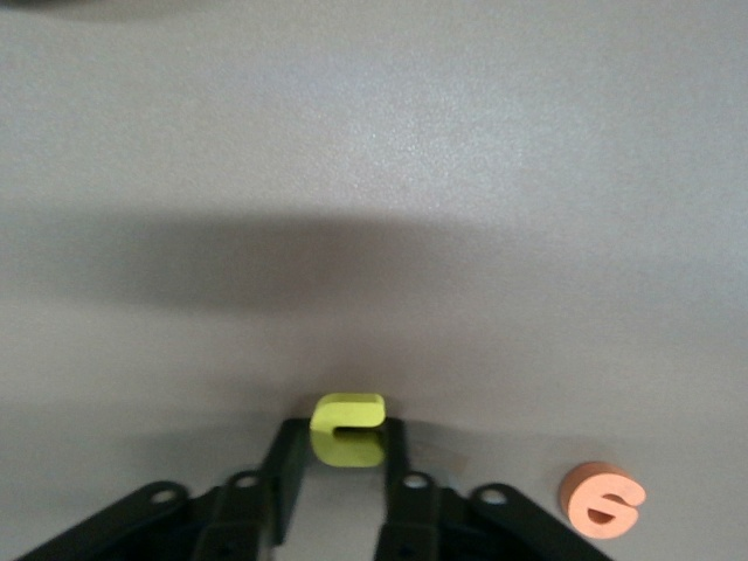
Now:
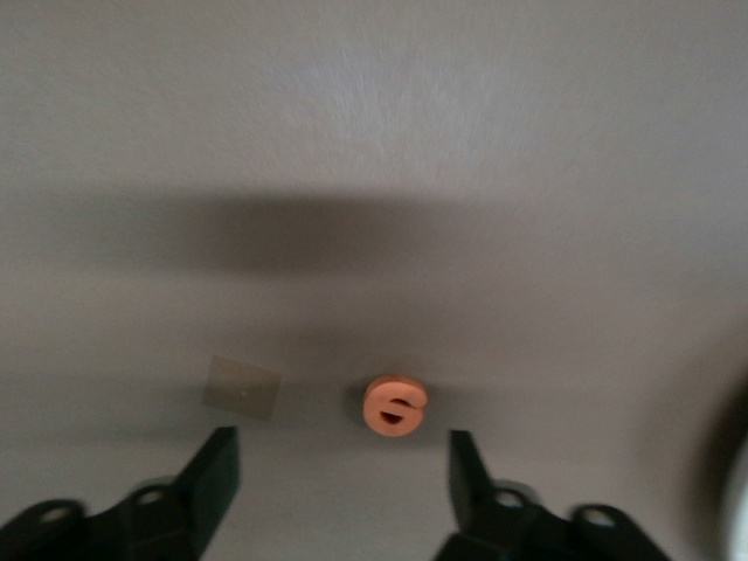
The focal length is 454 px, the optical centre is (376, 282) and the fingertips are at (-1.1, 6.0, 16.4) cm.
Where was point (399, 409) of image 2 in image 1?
[610, 506]
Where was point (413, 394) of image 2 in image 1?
[629, 489]
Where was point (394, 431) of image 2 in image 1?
[602, 533]
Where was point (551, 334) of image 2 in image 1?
out of view
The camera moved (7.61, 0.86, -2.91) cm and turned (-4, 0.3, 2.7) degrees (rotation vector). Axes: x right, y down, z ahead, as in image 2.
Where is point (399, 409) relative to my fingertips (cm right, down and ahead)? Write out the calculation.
In image 1: (610, 506)
Lens distortion: small
Without the rotation = (610, 506) rotated by (4, -0.3, -2.7) degrees = (609, 457)
Disparity in x = 609 - 399 = 210 px
Pixels from centre = 609 - 376 = 233 px
Depth = (focal length * move right - pixels from centre * move ahead) / disparity = (454 * 7.61 - 233 * (-2.91)) / 210 = (3454.94 - (-678.03)) / 210 = 4132.97 / 210 = 19.7 cm
Right of the camera = (x - centre x) * depth / focal length = (399 - 376) * 19.7 / 454 = 1.0 cm
Down from the camera = (y - centre y) * depth / focal length = (409 - 282) * 19.7 / 454 = 5.5 cm
From the fingertips = (right, down, depth) - fingertips = (1.0, 5.5, 19.7) - (-1.1, 6.0, 16.4) = (2.1, -0.5, 3.3) cm
Would closing now pinch that exact spot? no
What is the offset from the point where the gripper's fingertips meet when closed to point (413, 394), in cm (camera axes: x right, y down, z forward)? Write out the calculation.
In image 1: (629, 489)
Lens distortion: small
Without the rotation = (629, 489) rotated by (4, -0.3, -2.7) degrees = (627, 440)
Disparity in x = 627 - 413 = 214 px
Pixels from centre = 627 - 376 = 251 px
Depth = (focal length * move right - pixels from centre * move ahead) / disparity = (454 * 7.61 - 251 * (-2.91)) / 214 = (3454.94 - (-730.41)) / 214 = 4185.35 / 214 = 19.6 cm
Right of the camera = (x - centre x) * depth / focal length = (413 - 376) * 19.6 / 454 = 1.6 cm
Down from the camera = (y - centre y) * depth / focal length = (394 - 282) * 19.6 / 454 = 4.8 cm
From the fingertips = (right, down, depth) - fingertips = (1.6, 4.8, 19.6) - (-1.1, 6.0, 16.4) = (2.7, -1.2, 3.2) cm
Would closing now pinch that exact spot? no
